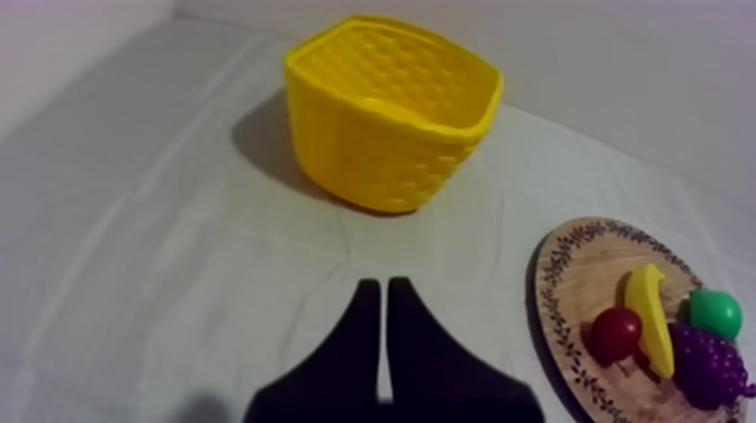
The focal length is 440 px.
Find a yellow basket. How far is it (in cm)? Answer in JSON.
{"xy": [395, 92], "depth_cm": 54.9}
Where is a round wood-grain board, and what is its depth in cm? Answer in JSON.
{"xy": [594, 249], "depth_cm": 45.0}
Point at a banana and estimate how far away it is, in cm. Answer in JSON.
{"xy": [641, 289], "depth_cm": 39.0}
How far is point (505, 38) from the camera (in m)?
0.61
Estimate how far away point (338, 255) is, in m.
0.37
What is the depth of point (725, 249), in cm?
56.8
